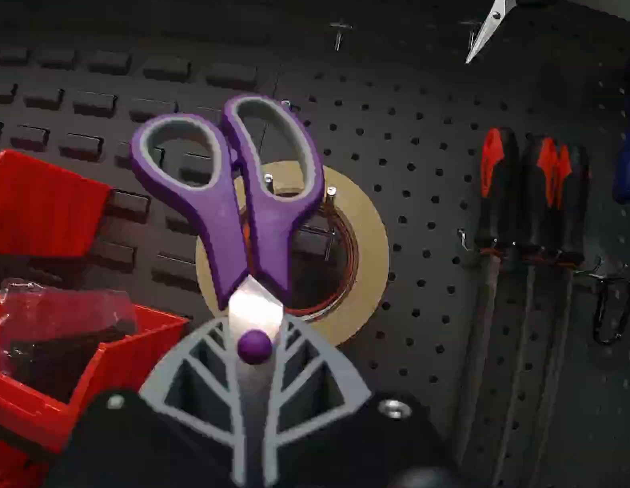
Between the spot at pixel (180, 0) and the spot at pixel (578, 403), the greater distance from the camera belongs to the spot at pixel (180, 0).
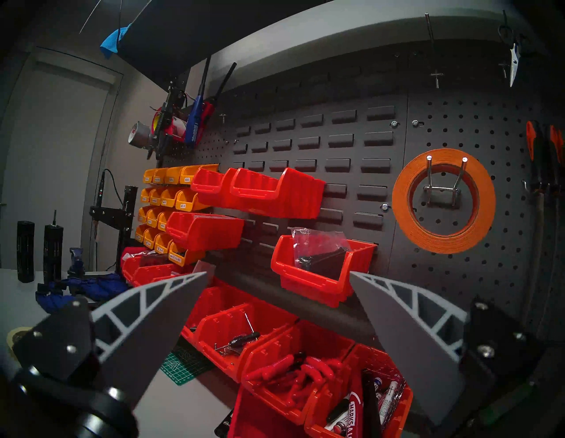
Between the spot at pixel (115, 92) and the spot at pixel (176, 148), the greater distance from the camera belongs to the spot at pixel (115, 92).
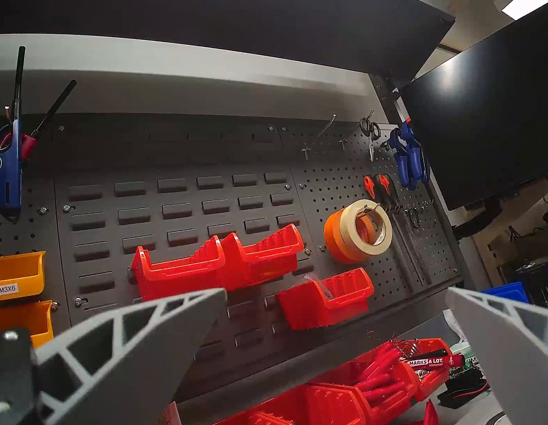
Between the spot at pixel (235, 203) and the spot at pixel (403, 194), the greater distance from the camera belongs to the spot at pixel (403, 194).
